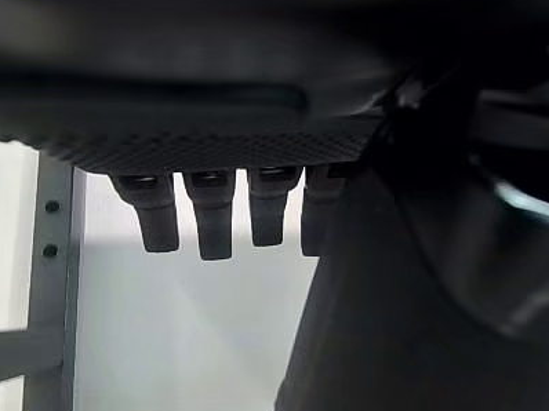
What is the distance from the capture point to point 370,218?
6.6 centimetres

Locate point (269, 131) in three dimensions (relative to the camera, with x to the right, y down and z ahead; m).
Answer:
(-0.001, -0.012, 0.069)

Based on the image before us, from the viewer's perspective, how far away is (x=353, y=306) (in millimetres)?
69

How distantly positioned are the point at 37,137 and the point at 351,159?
0.06m

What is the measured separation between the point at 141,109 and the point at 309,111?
25 mm

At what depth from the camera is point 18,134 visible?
62mm

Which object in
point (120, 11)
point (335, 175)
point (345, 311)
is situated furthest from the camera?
point (335, 175)

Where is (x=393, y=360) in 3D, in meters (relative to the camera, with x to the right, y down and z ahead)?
(0.018, 0.023, 0.065)

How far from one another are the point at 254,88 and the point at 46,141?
3.5 cm

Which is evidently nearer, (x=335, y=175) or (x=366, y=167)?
(x=366, y=167)

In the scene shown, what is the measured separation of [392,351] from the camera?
6.5cm

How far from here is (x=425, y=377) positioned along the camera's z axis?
0.206 feet

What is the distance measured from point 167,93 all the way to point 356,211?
35 mm

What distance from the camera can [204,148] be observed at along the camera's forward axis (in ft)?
0.25

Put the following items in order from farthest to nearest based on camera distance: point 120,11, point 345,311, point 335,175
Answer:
point 335,175 > point 345,311 > point 120,11

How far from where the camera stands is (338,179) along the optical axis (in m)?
0.11

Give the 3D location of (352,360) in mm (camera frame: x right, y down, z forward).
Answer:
(12, 25, 69)

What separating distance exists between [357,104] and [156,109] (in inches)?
1.20

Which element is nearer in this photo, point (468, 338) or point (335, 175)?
point (468, 338)

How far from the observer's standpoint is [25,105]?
0.06m

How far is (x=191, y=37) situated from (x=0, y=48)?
24mm

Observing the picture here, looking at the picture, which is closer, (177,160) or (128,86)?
(128,86)

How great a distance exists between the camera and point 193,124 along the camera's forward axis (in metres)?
0.07
